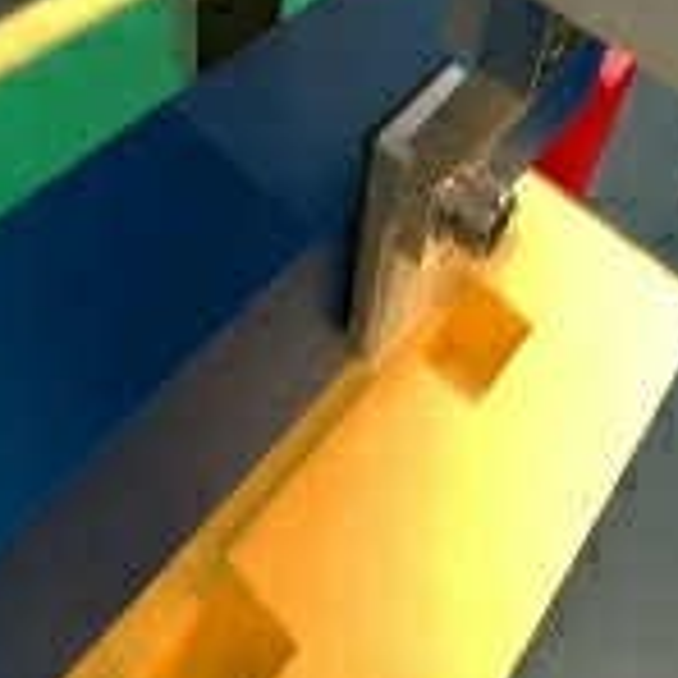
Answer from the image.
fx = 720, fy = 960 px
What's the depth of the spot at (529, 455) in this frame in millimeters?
188 millimeters

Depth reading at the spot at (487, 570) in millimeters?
168 millimeters

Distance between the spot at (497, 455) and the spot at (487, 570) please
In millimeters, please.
26 millimeters

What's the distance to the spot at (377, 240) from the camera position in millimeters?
115 millimeters

